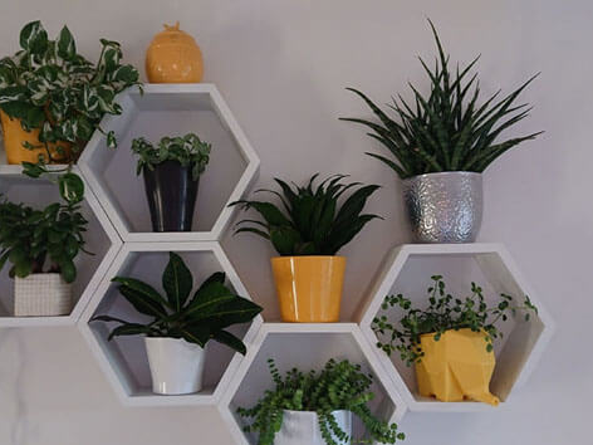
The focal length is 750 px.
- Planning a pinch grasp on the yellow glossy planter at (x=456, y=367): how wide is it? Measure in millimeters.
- The width of the yellow glossy planter at (x=456, y=367) is 141 millimeters.
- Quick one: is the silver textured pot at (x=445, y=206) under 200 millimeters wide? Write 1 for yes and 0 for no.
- 1
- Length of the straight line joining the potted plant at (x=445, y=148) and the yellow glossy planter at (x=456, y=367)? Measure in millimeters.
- The distance separating the potted plant at (x=445, y=148) and the yellow glossy planter at (x=456, y=367) is roughly 343 millimeters.
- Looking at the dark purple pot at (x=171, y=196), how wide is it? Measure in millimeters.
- The breadth of the dark purple pot at (x=171, y=196) is about 82 millimeters.
